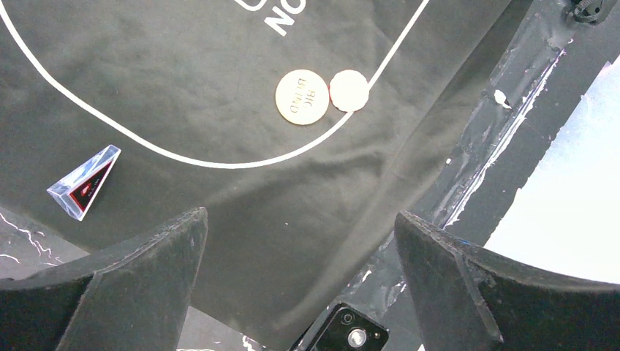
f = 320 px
Prompt: Work out how far the point at (381, 295) is from the camera's viewpoint.
Response: about 34.0 centimetres

Prompt: What's the distance from my viewpoint to the point at (290, 88)?
Response: about 29.5 centimetres

Prompt: I'd like to know which is nearer the camera: the point at (23, 170) or the point at (341, 319).
Response: the point at (23, 170)

Prompt: Estimate how far from the lens the point at (383, 189) is.
Response: about 32.6 centimetres

Prompt: Let me know the depth of the point at (257, 282).
Response: about 31.1 centimetres

